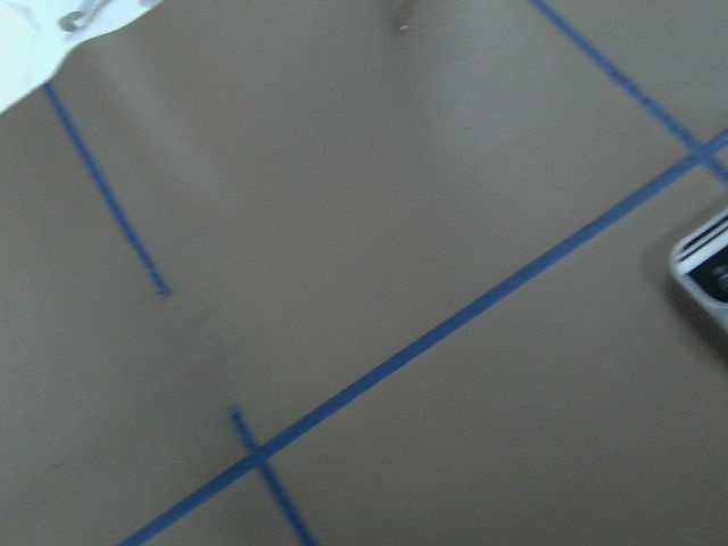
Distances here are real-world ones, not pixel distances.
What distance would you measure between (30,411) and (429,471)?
0.320m

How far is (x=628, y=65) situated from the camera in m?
0.410

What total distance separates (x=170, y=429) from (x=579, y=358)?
0.993ft

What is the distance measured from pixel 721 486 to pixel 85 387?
0.457 metres

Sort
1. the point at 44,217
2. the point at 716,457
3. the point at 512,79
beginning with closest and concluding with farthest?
the point at 716,457 < the point at 512,79 < the point at 44,217

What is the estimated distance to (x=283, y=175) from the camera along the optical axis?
0.436m

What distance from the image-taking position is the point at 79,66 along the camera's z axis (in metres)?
0.501

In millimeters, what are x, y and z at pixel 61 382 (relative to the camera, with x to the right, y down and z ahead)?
(-243, 86, 424)

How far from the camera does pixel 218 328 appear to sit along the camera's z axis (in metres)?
0.414

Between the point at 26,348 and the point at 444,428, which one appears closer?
the point at 444,428

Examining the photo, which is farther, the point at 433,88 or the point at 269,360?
the point at 433,88

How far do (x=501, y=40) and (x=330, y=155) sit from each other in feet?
0.553

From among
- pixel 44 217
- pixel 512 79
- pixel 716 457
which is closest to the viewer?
pixel 716 457

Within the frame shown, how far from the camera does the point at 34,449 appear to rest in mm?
414

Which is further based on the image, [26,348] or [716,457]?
[26,348]

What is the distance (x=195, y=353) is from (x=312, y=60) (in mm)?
266

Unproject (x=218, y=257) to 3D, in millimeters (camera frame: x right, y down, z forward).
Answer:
(-118, -15, 428)

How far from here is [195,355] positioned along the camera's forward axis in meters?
0.411

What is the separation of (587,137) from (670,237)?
0.313ft

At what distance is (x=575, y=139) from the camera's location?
0.402m

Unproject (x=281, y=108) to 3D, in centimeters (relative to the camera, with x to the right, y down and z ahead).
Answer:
(-7.1, -14.3, 45.3)

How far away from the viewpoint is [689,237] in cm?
35.1

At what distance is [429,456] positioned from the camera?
14.37 inches
